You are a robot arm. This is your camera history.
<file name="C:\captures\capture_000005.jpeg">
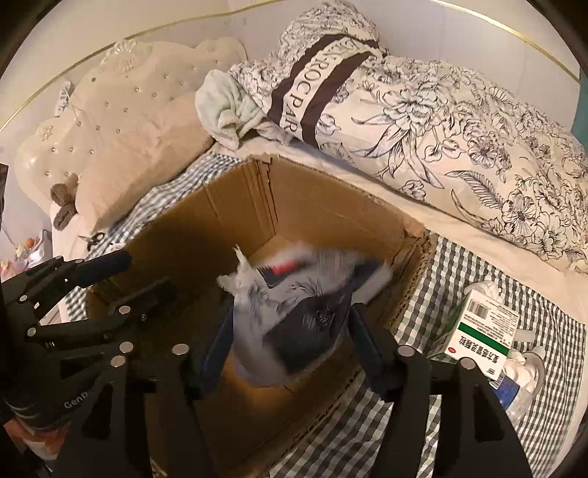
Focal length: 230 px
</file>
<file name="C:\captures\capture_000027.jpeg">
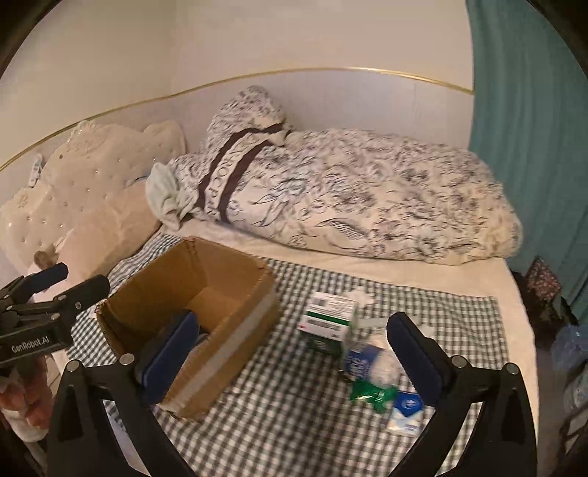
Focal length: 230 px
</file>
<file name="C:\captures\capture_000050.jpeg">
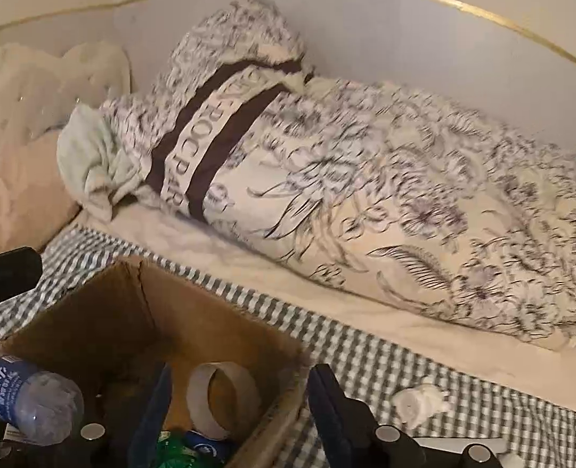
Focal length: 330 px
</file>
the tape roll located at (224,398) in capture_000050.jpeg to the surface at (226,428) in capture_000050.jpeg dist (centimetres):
4
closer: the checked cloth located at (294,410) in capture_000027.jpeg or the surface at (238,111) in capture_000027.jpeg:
checked cloth located at (294,410) in capture_000027.jpeg
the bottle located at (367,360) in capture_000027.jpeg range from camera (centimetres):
30
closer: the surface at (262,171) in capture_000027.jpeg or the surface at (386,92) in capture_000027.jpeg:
surface at (262,171) in capture_000027.jpeg
